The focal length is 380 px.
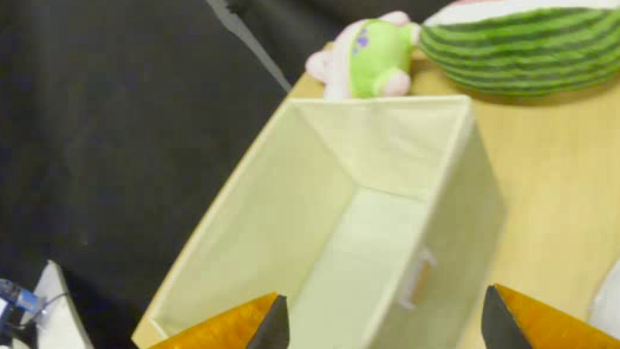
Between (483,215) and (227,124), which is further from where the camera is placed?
(227,124)

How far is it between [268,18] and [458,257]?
0.864 metres

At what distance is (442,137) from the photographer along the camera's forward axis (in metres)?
0.292

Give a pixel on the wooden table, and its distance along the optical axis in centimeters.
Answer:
(595, 186), 29.5 centimeters

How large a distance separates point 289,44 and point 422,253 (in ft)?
2.875

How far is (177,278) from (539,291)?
31.1 centimetres

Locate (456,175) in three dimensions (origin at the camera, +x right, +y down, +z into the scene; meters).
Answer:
(0.091, 0.002, 0.226)

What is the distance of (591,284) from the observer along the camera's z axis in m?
0.244

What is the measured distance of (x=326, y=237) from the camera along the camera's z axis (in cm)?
43.8

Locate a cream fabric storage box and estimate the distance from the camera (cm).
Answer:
(371, 186), 45.1 cm

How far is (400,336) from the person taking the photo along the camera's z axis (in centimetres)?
20.4

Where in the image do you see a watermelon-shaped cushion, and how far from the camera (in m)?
(536, 38), 0.321 m

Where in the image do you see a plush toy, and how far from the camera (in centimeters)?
(365,56), 48.4 centimeters

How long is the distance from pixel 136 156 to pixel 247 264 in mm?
628

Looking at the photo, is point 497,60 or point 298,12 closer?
point 497,60

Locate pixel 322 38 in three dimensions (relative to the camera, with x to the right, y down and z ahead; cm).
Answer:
(2.2, -37.6, 87.4)

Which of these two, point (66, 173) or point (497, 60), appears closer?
point (497, 60)

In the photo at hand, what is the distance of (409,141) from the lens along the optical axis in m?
0.322

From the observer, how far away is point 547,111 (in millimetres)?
386

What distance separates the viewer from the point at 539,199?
12.90 inches

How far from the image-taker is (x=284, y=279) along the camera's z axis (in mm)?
396
